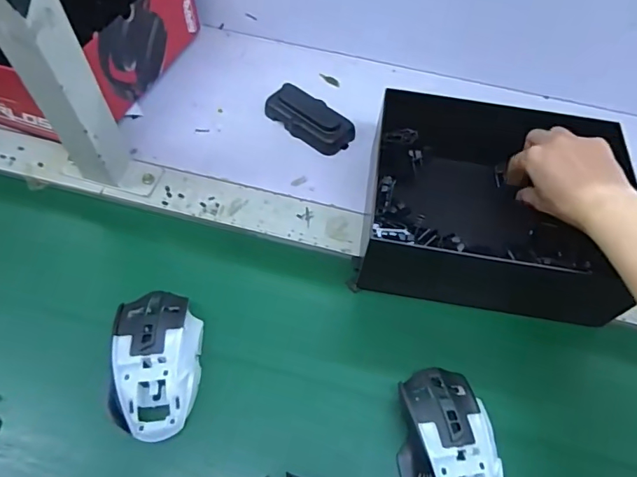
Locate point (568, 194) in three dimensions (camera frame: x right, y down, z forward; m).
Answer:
(0.203, -0.036, 0.368)

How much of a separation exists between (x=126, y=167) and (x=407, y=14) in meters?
0.43

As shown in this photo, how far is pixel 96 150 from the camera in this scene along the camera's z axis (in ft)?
1.37

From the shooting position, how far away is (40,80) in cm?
34.4

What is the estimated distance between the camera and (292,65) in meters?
0.59

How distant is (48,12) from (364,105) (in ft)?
1.08

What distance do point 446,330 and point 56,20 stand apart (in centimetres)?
44.2

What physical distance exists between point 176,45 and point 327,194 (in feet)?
0.90

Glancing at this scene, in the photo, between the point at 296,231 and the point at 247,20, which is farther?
the point at 247,20

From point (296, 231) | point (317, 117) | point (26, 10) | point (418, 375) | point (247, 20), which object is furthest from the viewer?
point (247, 20)

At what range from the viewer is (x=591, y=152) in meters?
0.37

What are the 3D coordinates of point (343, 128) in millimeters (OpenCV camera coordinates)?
(28, -123, 505)

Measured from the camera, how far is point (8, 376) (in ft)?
1.30

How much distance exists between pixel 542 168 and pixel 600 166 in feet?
0.14

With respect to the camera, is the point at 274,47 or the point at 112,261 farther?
the point at 274,47

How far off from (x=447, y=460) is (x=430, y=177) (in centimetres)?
28.9

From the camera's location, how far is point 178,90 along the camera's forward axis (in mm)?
540

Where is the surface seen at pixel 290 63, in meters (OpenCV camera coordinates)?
(-0.036, -0.227, 0.588)

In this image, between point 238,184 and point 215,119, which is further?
point 215,119

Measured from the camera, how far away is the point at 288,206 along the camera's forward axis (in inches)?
18.43

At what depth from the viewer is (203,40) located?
0.59 meters

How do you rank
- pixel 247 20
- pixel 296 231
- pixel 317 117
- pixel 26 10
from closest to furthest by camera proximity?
1. pixel 26 10
2. pixel 296 231
3. pixel 317 117
4. pixel 247 20

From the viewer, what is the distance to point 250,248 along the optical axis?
485mm
